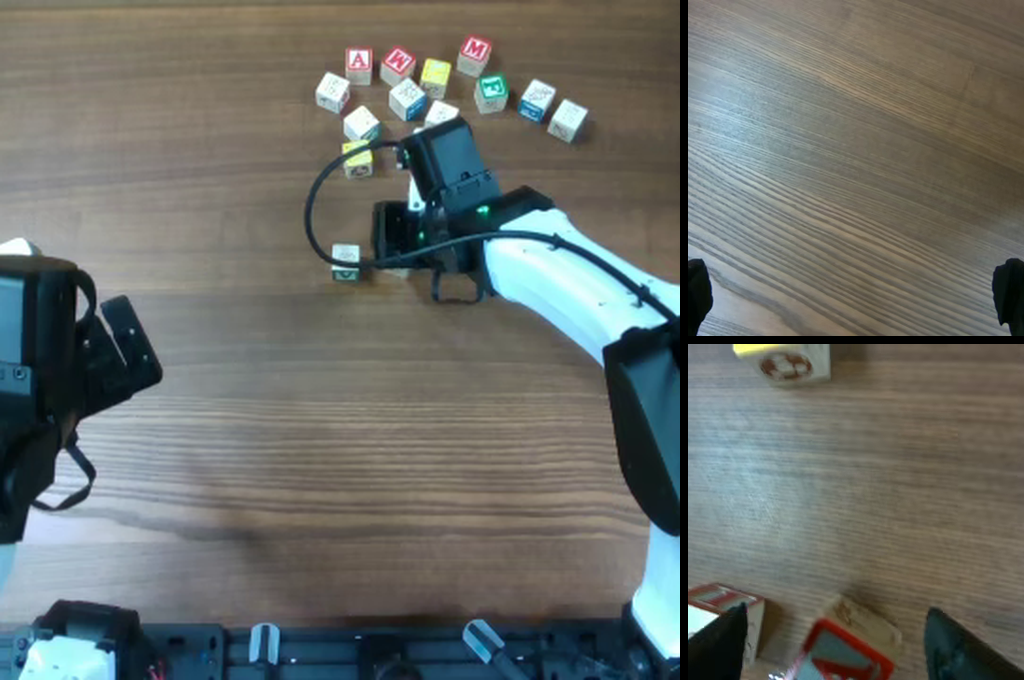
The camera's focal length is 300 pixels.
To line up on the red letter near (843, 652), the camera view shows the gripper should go down.
